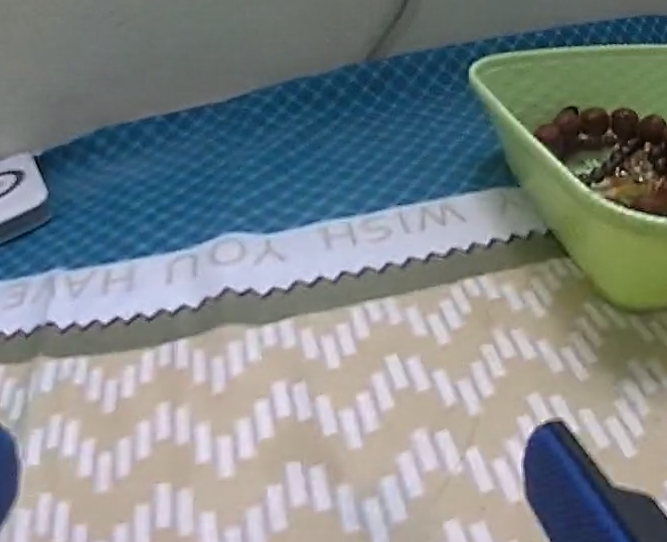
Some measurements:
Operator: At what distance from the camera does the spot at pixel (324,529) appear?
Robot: 0.163 metres.
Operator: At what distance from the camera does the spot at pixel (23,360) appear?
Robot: 0.224 metres.
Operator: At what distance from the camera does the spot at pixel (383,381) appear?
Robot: 0.205 metres.
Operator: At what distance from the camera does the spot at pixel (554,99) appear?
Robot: 0.311 metres.
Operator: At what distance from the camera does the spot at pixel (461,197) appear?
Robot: 0.291 metres.
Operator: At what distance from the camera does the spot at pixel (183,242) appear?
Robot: 0.279 metres.
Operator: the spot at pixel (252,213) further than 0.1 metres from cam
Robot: Yes.
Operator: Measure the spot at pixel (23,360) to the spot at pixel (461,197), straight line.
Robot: 0.209 metres.
